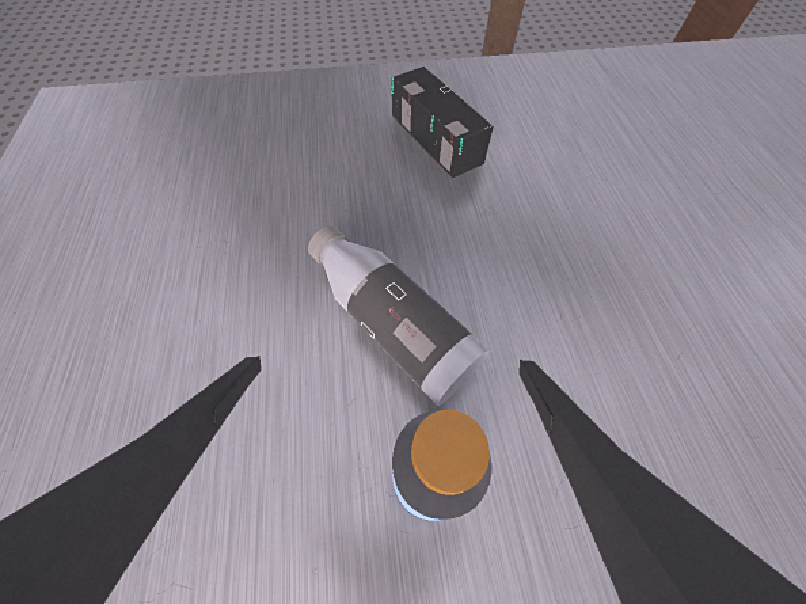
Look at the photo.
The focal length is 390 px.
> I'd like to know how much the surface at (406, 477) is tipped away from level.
66 deg
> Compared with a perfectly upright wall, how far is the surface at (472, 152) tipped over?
0 deg
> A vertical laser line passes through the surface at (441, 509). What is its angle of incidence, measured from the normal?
66 deg
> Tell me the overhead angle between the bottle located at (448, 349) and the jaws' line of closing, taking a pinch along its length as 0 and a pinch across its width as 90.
46 deg
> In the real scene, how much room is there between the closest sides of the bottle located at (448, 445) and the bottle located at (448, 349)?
1.7 cm
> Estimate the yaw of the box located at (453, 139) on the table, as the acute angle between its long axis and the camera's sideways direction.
58 deg
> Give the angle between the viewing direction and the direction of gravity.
29 deg
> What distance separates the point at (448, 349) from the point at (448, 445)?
9.3 cm
